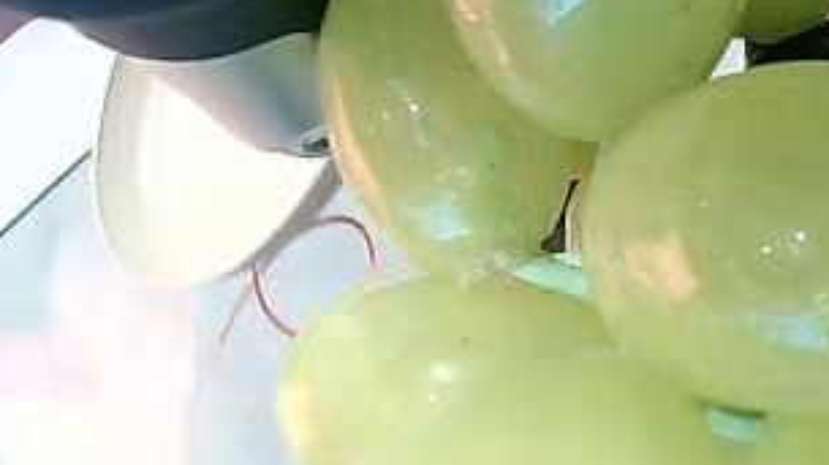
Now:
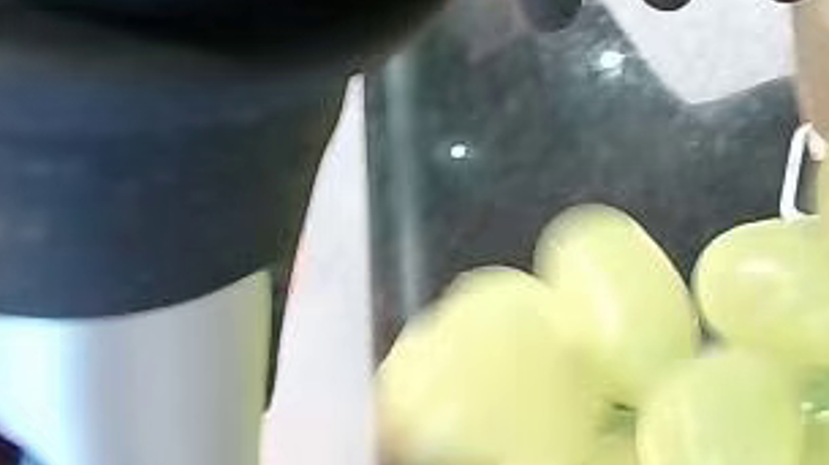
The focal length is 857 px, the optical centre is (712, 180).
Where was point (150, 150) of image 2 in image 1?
moved
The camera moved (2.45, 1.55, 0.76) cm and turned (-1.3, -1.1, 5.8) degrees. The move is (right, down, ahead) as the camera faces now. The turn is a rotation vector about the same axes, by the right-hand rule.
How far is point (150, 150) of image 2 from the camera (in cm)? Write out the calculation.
In image 1: it moved, so can't triangulate
Estimated depth ≈ 6.0 cm
